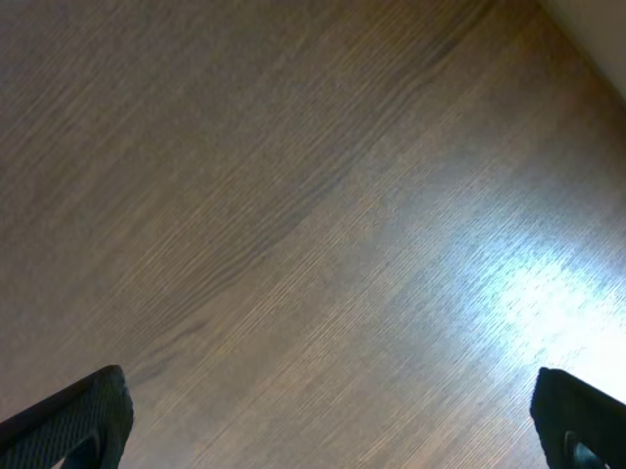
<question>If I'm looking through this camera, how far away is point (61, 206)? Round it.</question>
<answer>32 cm</answer>
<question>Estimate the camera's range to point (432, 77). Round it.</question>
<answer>33 cm</answer>
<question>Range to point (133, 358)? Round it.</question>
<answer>34 cm</answer>
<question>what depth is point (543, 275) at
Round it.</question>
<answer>36 cm</answer>
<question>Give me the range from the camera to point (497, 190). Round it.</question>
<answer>35 cm</answer>
